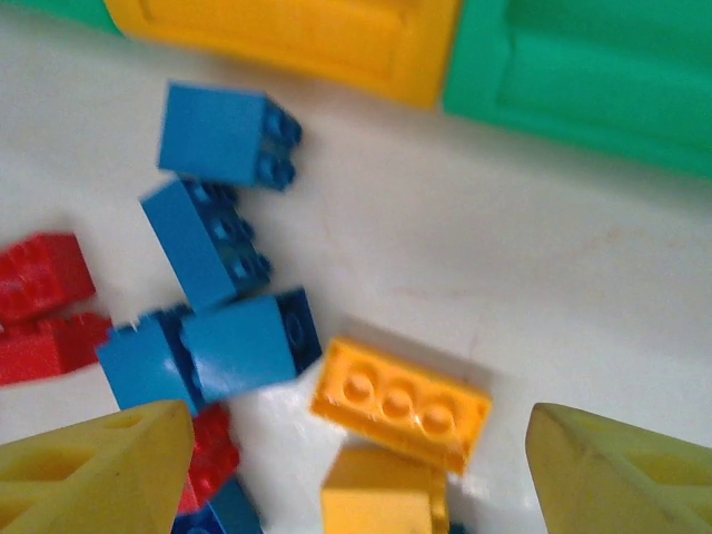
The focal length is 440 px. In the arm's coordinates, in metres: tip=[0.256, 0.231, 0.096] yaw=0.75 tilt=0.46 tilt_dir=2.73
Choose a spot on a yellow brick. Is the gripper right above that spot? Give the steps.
Yellow brick: pixel (376, 492)
Going straight down, the gripper lands at: (399, 342)
Error right in the picture ≈ -0.004 m
Error up in the picture ≈ -0.045 m
Picture right, in the arm's axes = (cos(yaw), sin(yaw)) = (cos(0.75), sin(0.75)) = (0.732, 0.682)
Picture up, in the arm's axes = (-sin(yaw), cos(yaw)) = (-0.682, 0.732)
Move = error right × picture right + error up × picture up = -0.004 × (0.732, 0.682) + (-0.045) × (-0.682, 0.732) = (0.028, -0.036) m
New position = tip + move = (0.256, 0.231) + (0.028, -0.036) = (0.284, 0.195) m
Distance to move = √(0.028² + (-0.036)²) = 0.046 m
Lined up (within 0.02 m)? 0.046 ≥ 0.02, so no
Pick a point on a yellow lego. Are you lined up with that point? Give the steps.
Yellow lego: pixel (426, 416)
Going straight down, the gripper lands at: (399, 342)
Error right in the picture ≈ 0.012 m
Error up in the picture ≈ -0.026 m
Picture right, in the arm's axes = (cos(yaw), sin(yaw)) = (cos(0.75), sin(0.75)) = (0.732, 0.682)
Picture up, in the arm's axes = (-sin(yaw), cos(yaw)) = (-0.682, 0.732)
Move = error right × picture right + error up × picture up = 0.012 × (0.732, 0.682) + (-0.026) × (-0.682, 0.732) = (0.027, -0.011) m
New position = tip + move = (0.256, 0.231) + (0.027, -0.011) = (0.283, 0.220) m
Distance to move = √(0.027² + (-0.011)²) = 0.029 m
Lined up (within 0.02 m)? 0.029 ≥ 0.02, so no
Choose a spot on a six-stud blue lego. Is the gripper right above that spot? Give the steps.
Six-stud blue lego: pixel (226, 136)
Going straight down, the gripper lands at: (399, 342)
Error right in the picture ≈ -0.057 m
Error up in the picture ≈ 0.077 m
Picture right, in the arm's axes = (cos(yaw), sin(yaw)) = (cos(0.75), sin(0.75)) = (0.732, 0.682)
Picture up, in the arm's axes = (-sin(yaw), cos(yaw)) = (-0.682, 0.732)
Move = error right × picture right + error up × picture up = -0.057 × (0.732, 0.682) + 0.077 × (-0.682, 0.732) = (-0.094, 0.017) m
New position = tip + move = (0.256, 0.231) + (-0.094, 0.017) = (0.162, 0.248) m
Distance to move = √((-0.094)² + 0.017²) = 0.096 m
Lined up (within 0.02 m)? 0.096 ≥ 0.02, so no
